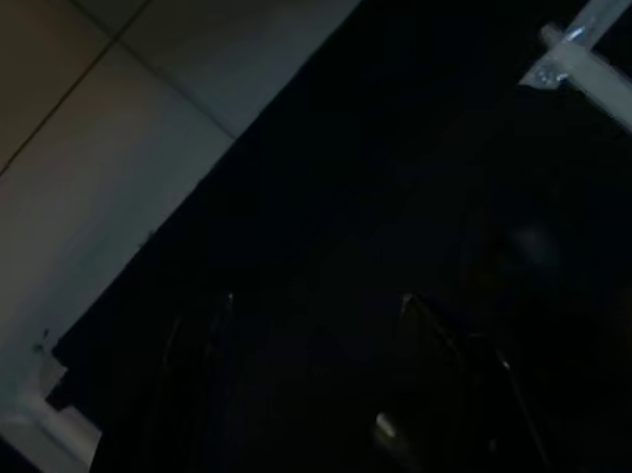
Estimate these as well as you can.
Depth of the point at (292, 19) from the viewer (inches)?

27.2 inches

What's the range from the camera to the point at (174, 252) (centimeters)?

65.6 centimeters

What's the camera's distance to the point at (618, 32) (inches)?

27.0 inches

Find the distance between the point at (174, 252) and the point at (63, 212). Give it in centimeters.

13.3 centimeters

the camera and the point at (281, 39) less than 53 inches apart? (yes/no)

Yes

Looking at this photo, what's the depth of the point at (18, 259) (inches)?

26.1 inches

